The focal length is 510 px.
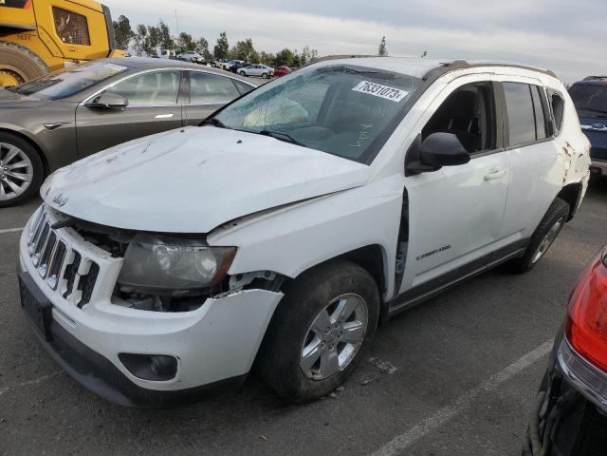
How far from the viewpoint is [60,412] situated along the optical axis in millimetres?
2391

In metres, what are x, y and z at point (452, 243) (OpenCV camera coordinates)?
(0.93, 0.10, 3.14)

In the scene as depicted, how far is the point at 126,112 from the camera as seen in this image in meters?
5.64

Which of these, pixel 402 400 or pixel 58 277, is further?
pixel 402 400

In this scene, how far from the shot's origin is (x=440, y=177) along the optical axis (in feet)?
9.38

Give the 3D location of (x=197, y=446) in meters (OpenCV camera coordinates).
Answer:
(-0.47, 0.98, 2.27)

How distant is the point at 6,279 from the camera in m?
3.59

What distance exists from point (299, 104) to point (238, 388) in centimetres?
184

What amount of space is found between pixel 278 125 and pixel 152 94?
3.32 meters

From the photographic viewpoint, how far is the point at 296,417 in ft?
8.18

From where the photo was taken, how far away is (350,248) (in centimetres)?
242

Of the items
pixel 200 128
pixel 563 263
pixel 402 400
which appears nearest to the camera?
pixel 402 400

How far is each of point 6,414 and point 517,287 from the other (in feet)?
12.4

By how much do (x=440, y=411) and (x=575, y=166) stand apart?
8.82 feet

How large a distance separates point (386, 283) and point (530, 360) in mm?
1212

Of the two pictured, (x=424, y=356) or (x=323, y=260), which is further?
(x=424, y=356)

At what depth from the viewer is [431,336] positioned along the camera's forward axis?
338cm

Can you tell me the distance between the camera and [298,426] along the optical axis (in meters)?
2.44

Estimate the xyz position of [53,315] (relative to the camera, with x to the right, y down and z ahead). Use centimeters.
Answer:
(-109, 38, 220)

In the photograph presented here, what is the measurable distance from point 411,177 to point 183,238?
4.21ft

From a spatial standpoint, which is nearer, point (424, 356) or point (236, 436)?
point (236, 436)

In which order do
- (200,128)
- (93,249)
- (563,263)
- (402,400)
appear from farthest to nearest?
(563,263)
(200,128)
(402,400)
(93,249)

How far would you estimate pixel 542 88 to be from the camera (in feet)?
13.1
